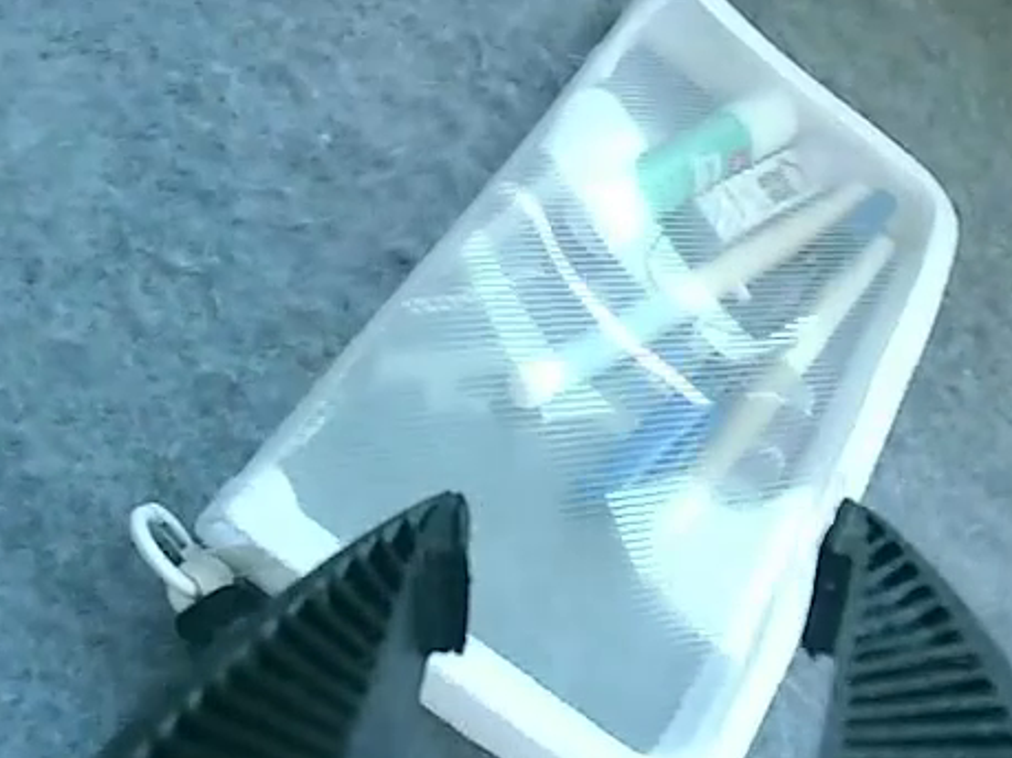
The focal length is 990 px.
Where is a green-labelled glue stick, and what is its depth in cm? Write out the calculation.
Pixel: (752, 126)
Edge pixels: (701, 121), (731, 175)
Apparent span = √((731 − 701)² + (175 − 121)²) = 62 px
Physical span ≈ 1.9 cm
Distance = focal length × physical span ÷ apparent span = 990 × 1.9 ÷ 62 = 30.3 cm
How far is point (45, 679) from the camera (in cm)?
19.2
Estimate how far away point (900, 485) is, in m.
0.27
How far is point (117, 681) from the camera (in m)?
0.20
